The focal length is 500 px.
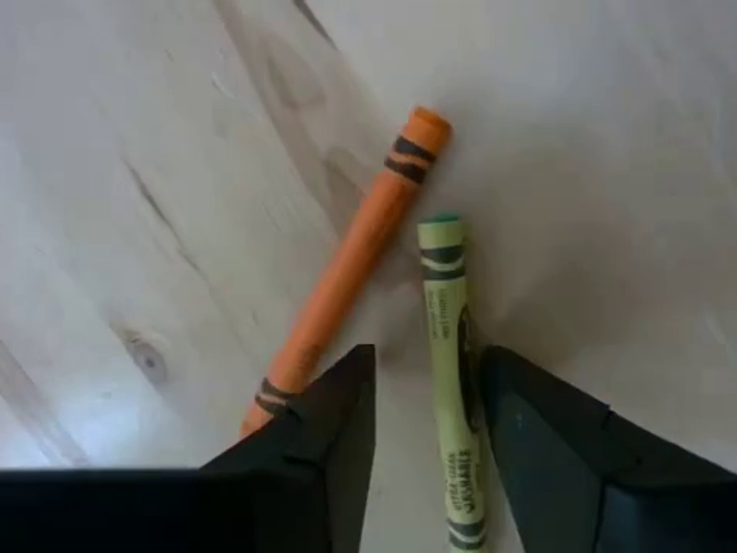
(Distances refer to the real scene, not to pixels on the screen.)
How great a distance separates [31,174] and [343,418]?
89mm

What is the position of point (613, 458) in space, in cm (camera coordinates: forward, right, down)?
(6.0, 3.1, 2.3)

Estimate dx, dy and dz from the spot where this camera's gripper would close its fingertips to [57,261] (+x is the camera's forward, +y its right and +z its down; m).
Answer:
(0.003, -0.083, -0.023)

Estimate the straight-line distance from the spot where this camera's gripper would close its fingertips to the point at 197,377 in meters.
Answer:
0.052

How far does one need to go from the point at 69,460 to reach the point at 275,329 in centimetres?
6.6

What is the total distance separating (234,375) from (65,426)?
48 mm

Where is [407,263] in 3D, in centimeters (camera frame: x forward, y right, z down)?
(9.3, 0.7, -0.2)

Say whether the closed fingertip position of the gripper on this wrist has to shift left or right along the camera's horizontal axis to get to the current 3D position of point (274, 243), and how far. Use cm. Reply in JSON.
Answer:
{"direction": "left", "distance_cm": 3.3}

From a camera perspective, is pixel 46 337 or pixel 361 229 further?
pixel 46 337

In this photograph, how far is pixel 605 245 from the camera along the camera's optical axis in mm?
85

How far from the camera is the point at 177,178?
0.102m

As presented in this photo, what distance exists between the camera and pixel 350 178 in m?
0.093

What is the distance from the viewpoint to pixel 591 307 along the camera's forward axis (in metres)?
0.088

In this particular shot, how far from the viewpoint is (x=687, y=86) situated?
78 millimetres

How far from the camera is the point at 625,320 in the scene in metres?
0.087

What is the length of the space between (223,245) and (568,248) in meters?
0.067

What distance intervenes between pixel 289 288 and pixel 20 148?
0.216ft

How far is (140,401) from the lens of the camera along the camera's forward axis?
11.4cm

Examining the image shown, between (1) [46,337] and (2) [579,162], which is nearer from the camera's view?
(2) [579,162]

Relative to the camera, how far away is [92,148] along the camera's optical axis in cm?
10.4

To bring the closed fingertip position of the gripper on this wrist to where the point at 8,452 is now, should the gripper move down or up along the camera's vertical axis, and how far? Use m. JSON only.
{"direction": "down", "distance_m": 0.024}

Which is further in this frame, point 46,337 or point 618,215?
point 46,337

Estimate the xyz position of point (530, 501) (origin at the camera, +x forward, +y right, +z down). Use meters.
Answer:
(0.080, 0.027, 0.037)

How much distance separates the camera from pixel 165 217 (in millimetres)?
104

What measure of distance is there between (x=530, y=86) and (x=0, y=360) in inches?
5.20
